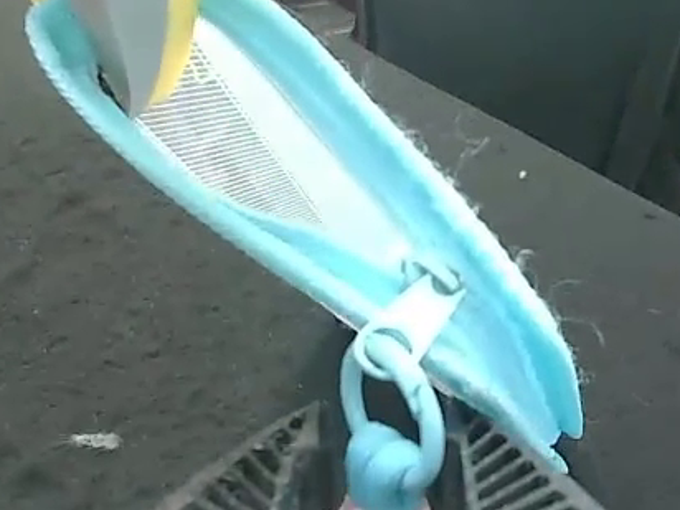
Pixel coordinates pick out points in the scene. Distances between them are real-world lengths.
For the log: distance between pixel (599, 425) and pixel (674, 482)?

3.5 cm

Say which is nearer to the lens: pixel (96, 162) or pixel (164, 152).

pixel (164, 152)

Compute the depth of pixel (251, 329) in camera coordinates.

31.6 cm

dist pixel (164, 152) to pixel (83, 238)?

20.9 cm

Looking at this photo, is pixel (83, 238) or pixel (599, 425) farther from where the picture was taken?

pixel (83, 238)

